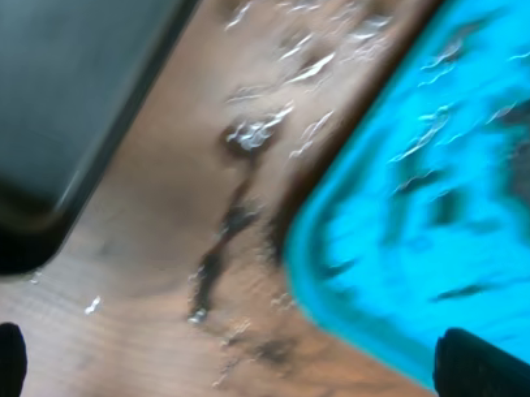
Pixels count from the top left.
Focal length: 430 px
Centering the tool tip on the tray located at (468, 228) calls for a sideways translation of 4.8 in right.
